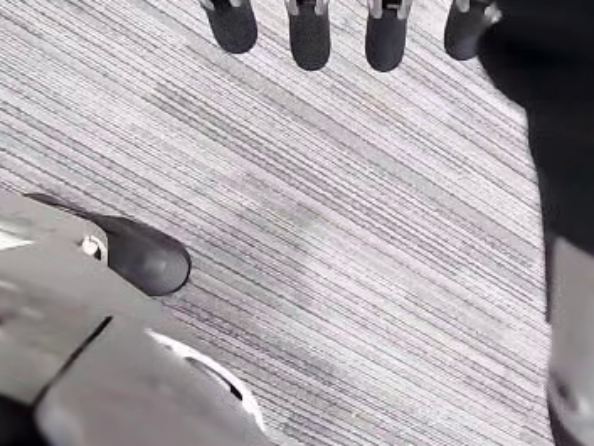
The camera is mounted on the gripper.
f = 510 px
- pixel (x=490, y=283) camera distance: 24.0 in
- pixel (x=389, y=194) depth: 23.5 in
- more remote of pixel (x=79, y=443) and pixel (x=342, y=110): pixel (x=342, y=110)
